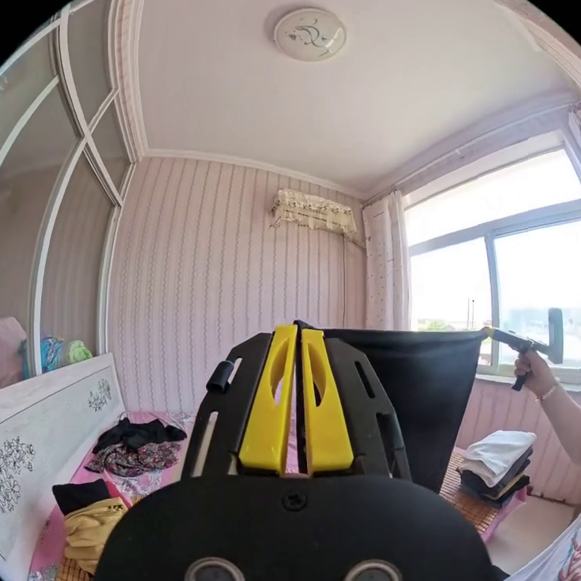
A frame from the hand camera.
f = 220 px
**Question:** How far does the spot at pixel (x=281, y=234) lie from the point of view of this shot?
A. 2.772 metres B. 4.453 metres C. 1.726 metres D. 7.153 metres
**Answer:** A.

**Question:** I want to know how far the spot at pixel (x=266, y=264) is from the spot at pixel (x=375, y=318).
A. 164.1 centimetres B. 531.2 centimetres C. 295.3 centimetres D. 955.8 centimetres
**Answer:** A.

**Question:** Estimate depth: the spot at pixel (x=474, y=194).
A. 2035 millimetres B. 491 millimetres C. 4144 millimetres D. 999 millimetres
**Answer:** A.

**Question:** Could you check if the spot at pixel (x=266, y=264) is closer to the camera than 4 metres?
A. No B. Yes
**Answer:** B.

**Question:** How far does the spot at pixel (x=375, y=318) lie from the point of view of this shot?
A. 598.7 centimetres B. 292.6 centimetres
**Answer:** B.

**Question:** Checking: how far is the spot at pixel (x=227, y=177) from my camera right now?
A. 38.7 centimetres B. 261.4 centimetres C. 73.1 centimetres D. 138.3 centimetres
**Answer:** B.

